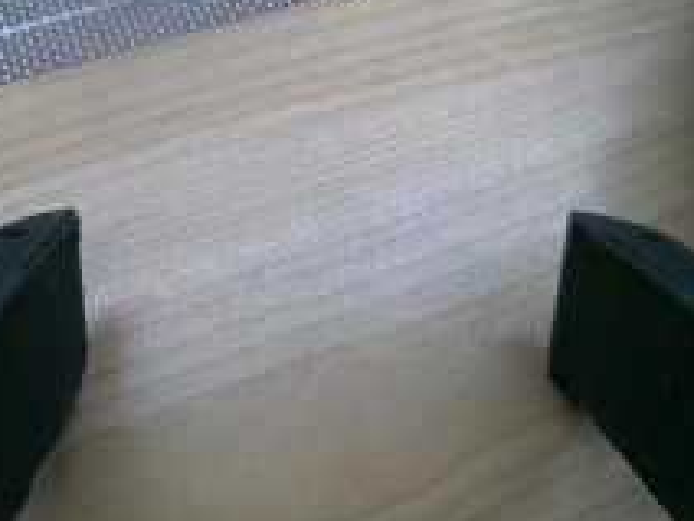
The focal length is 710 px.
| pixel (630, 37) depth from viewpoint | 0.142 m |
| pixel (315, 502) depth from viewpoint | 0.096 m |
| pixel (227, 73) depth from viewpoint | 0.126 m |
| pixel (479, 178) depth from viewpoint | 0.123 m |
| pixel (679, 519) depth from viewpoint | 0.076 m |
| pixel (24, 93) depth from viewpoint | 0.119 m |
